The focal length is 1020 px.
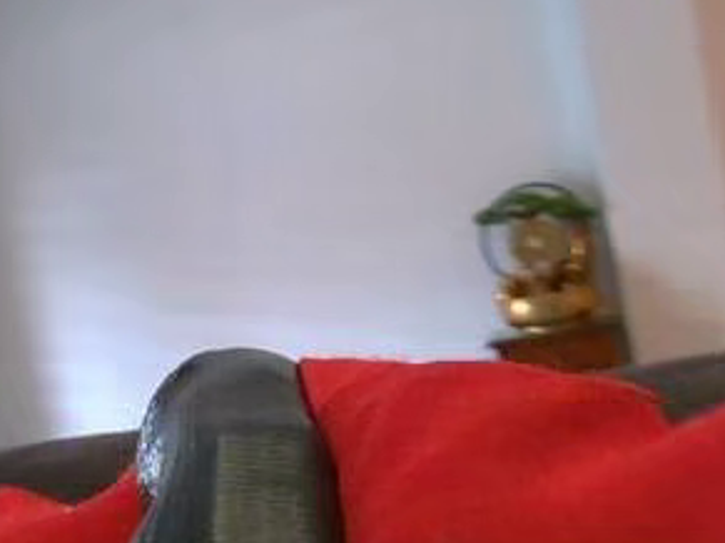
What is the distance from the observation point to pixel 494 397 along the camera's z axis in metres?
0.08

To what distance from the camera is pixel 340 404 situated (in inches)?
3.08

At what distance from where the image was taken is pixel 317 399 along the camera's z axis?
0.261ft

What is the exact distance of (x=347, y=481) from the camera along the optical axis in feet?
0.23

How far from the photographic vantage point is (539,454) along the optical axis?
0.07m
